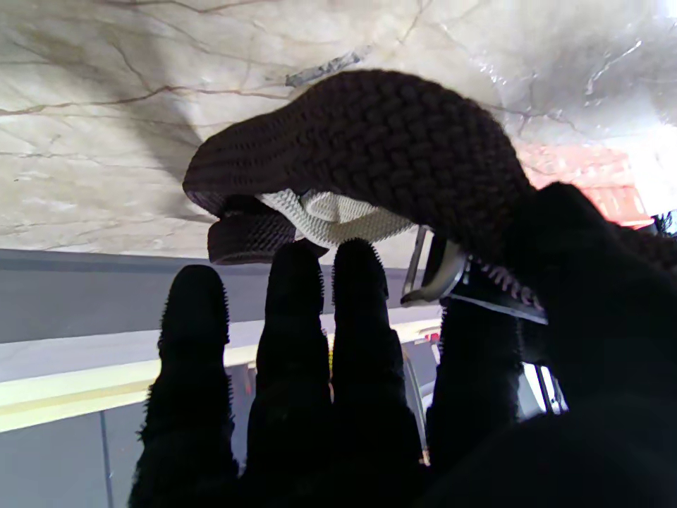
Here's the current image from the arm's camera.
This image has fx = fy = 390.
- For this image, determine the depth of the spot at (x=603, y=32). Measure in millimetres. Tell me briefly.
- 196 millimeters, roughly.
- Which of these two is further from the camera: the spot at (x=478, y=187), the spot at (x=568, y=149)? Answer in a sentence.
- The spot at (x=568, y=149) is deeper.
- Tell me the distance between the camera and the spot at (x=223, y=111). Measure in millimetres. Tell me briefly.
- Close to 213 millimeters.
